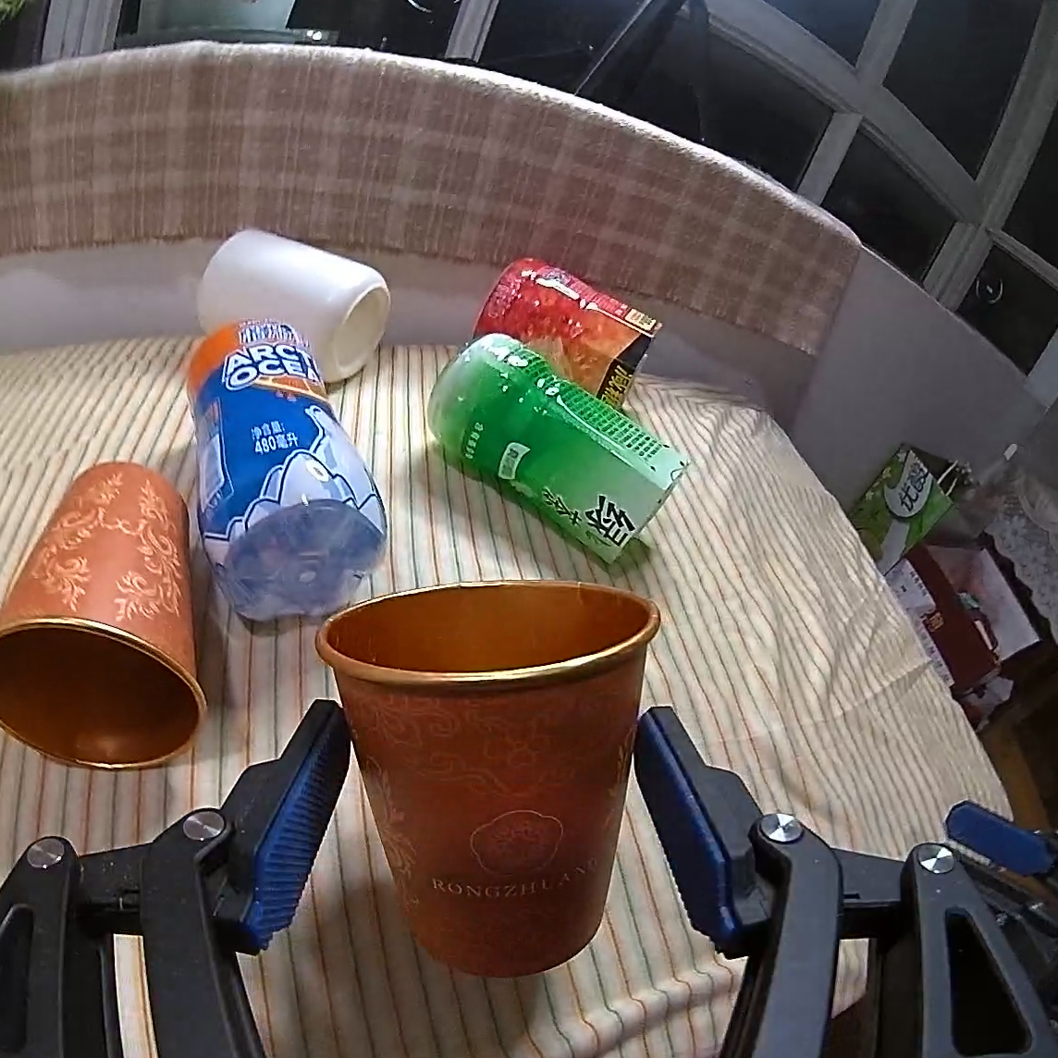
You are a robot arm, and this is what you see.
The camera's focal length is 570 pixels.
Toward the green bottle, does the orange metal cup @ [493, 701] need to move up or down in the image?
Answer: up
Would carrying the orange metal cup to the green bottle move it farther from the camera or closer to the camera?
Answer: farther
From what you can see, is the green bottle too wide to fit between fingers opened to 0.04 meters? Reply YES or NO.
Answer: YES
